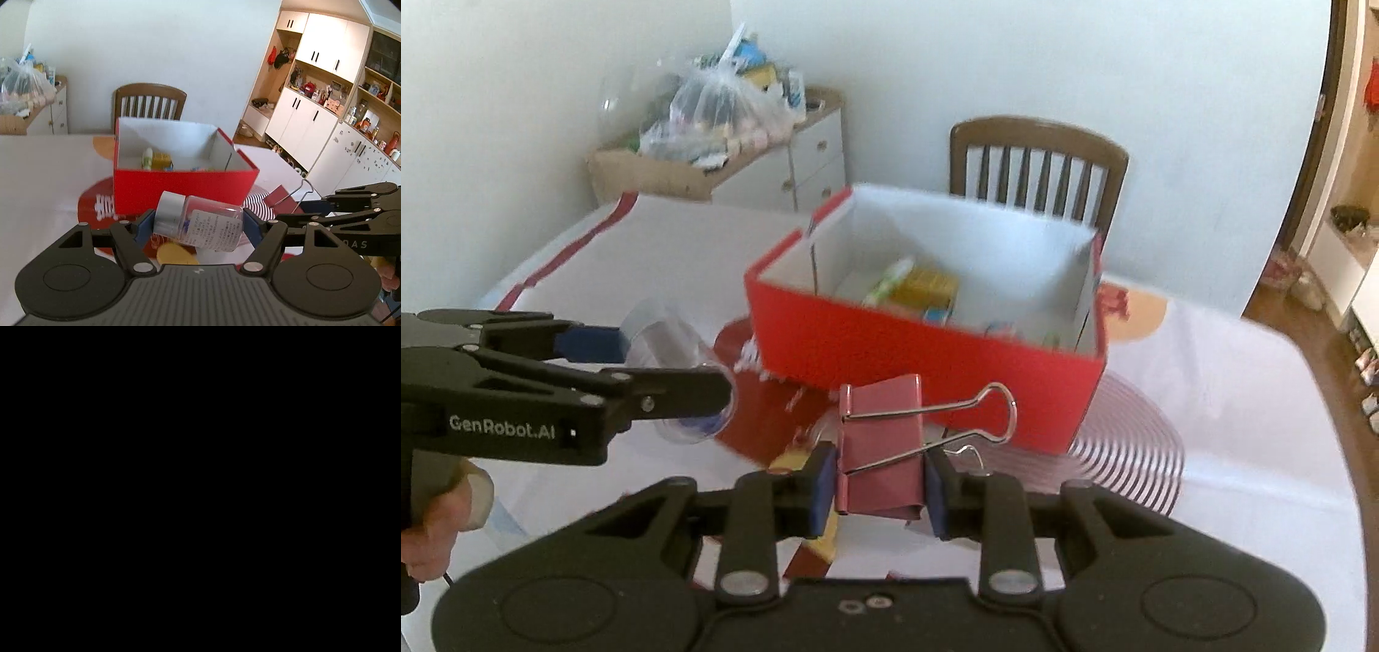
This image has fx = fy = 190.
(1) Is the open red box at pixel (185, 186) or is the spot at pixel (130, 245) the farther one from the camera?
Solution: Of the open red box at pixel (185, 186) and the spot at pixel (130, 245), the more distant from the viewpoint is the open red box at pixel (185, 186).
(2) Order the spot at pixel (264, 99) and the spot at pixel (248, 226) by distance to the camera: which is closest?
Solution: Of the spot at pixel (264, 99) and the spot at pixel (248, 226), the camera is closer to the spot at pixel (248, 226).
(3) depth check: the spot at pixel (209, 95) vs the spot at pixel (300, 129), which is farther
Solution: Of the spot at pixel (209, 95) and the spot at pixel (300, 129), the more distant from the viewpoint is the spot at pixel (300, 129).
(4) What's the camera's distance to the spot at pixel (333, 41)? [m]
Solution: The spot at pixel (333, 41) is at a depth of 1.44 m.
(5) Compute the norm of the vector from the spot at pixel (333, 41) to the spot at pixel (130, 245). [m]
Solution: The spot at pixel (333, 41) and the spot at pixel (130, 245) sit about 2.68 m from each other.
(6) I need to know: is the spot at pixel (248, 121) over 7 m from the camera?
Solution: No.
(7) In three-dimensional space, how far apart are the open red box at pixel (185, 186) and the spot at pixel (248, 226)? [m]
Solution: The distance from the open red box at pixel (185, 186) to the spot at pixel (248, 226) is 0.20 m.
